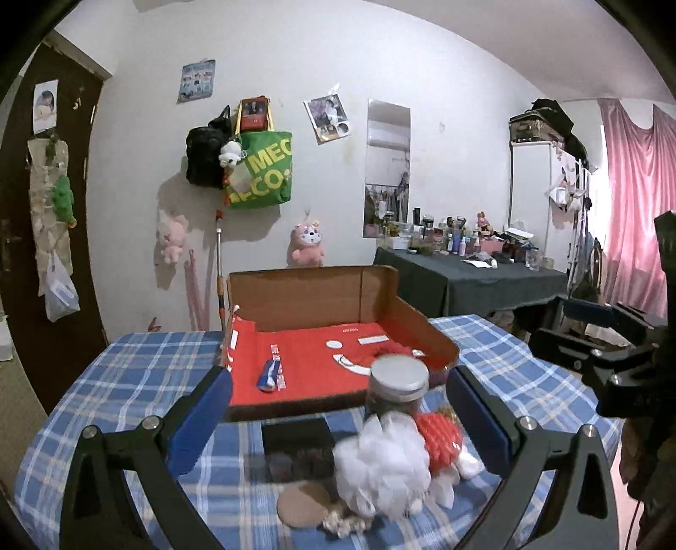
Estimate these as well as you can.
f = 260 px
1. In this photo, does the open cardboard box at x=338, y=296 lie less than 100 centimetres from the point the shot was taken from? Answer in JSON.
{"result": true}
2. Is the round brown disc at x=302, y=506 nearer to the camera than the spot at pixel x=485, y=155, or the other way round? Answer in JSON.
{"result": "round brown disc at x=302, y=506"}
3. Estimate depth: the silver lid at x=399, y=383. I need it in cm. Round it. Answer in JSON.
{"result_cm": 22}
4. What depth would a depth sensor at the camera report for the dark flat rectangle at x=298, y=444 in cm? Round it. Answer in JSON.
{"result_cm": 21}
